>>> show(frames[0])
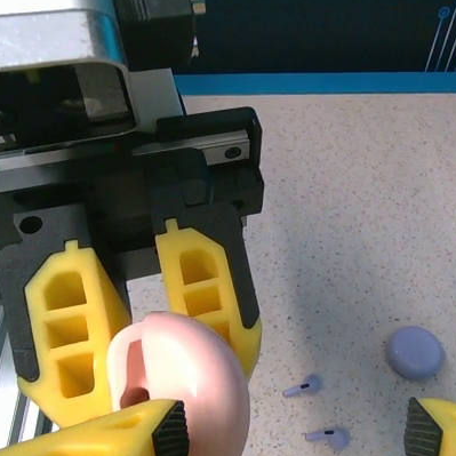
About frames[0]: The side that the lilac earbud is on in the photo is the right.
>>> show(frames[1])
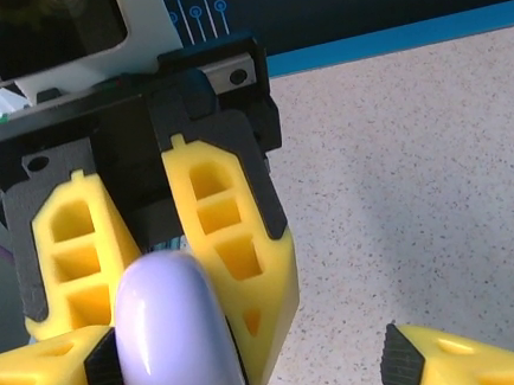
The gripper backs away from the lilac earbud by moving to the right.
